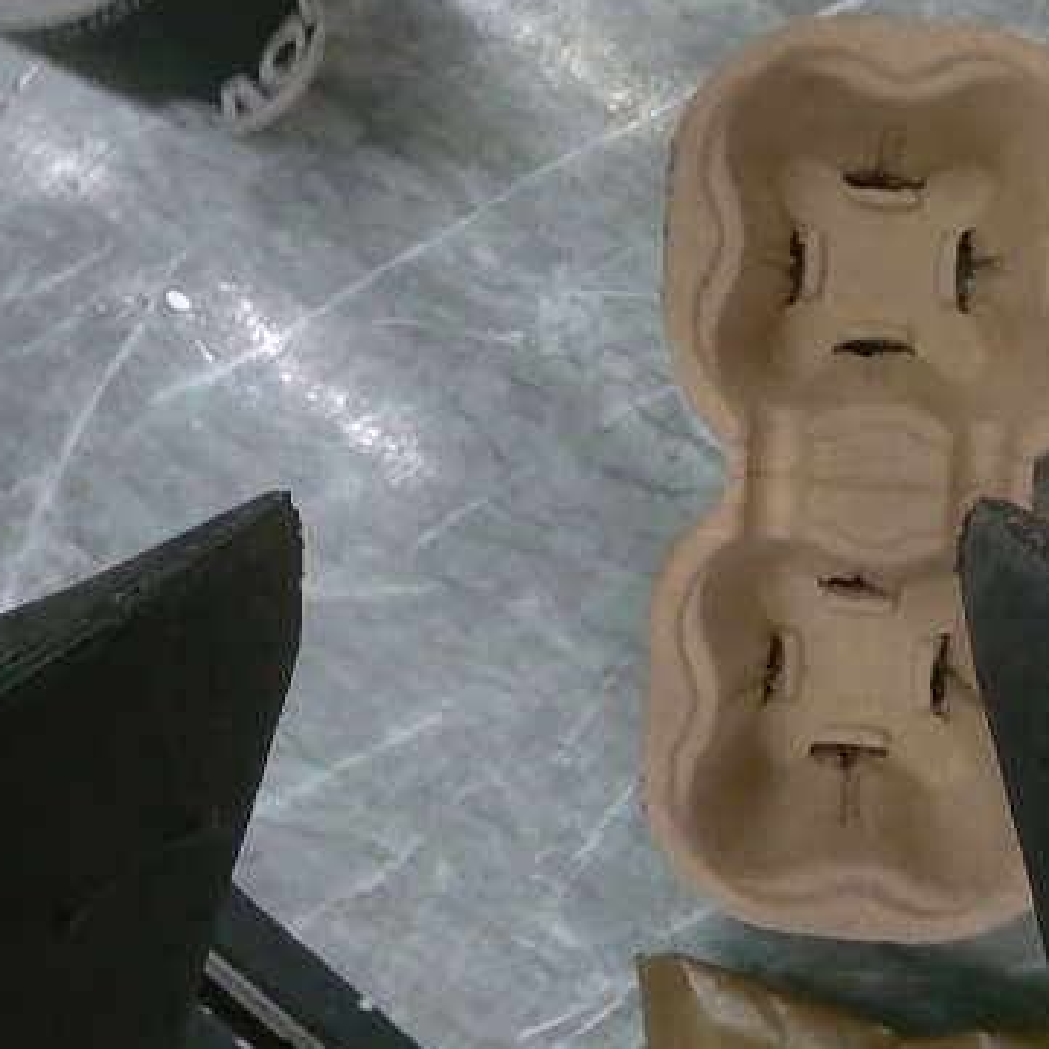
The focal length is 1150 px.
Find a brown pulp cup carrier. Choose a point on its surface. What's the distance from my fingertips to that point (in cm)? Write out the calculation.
Where the fingertips would meet: pixel (631, 522), depth ≈ 14.9 cm
Brown pulp cup carrier: pixel (893, 239), depth ≈ 30.4 cm
Forward = object depth − fingertip depth = 30.4 − 14.9 = 15.5 cm
Right of the fingertips ≈ 6.4 cm
Down from the fingertips ≈ -5.6 cm
Distance = √(forward² + right² + down²) = √(15.5² + 6.4² + (-5.6)²) = 17.7 cm
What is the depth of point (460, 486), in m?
0.35
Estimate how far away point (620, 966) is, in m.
0.35
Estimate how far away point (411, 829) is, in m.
0.35
